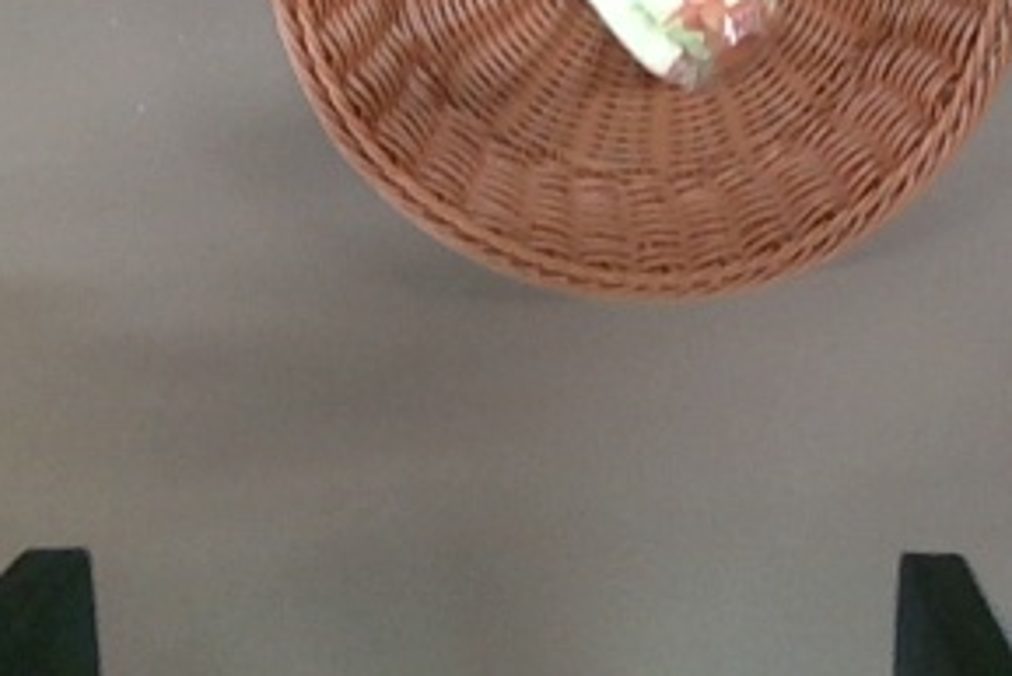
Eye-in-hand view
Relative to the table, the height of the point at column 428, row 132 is 0.029 m.
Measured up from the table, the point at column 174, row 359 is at 0.000 m.
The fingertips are 0.426 m off the table.
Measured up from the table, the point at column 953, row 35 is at 0.041 m.
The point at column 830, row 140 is 0.022 m above the table.
